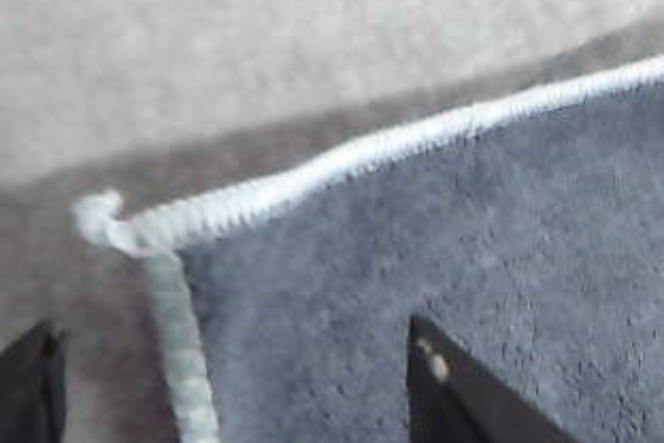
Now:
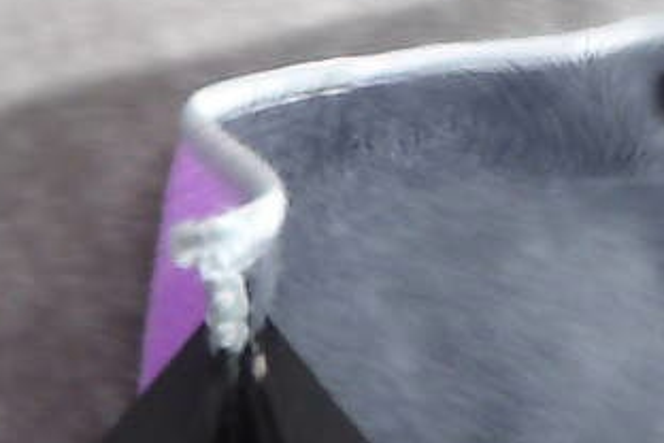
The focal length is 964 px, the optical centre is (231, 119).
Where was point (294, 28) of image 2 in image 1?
[450, 77]
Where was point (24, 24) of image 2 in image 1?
[230, 61]
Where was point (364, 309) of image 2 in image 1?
[508, 335]
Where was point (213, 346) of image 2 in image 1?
on the gripper
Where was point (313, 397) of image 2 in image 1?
on the gripper
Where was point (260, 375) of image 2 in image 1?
on the gripper
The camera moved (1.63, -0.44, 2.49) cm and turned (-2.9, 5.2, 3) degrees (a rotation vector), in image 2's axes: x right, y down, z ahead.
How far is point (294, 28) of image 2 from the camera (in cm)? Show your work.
Same point in image 1: (450, 77)
Lens distortion: small
With the camera's turn undone = (450, 77) rotated by (2.9, -5.2, -3) degrees = (357, 20)
Parallax in x = 357 - 294 = 63 px
Pixels from centre = 357 - 231 = 126 px
Depth = (focal length * move right - pixels from centre * move ahead) / parallax = (964 * 1.63 - 126 * 2.49) / 63 = (1571.32 - 313.74) / 63 = 1257.58 / 63 = 20.0 cm
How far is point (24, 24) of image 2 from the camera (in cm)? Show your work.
Same point in image 1: (230, 61)
Lens distortion: small
With the camera's turn undone = (230, 61) rotated by (2.9, -5.2, -3) degrees = (138, 14)
Parallax in x = 138 - 24 = 114 px
Pixels from centre = 138 - 231 = -93 px
Depth = (focal length * move right - pixels from centre * move ahead) / parallax = (964 * 1.63 - (-93) * 2.49) / 114 = (1571.32 - (-231.57)) / 114 = 1802.89 / 114 = 15.8 cm
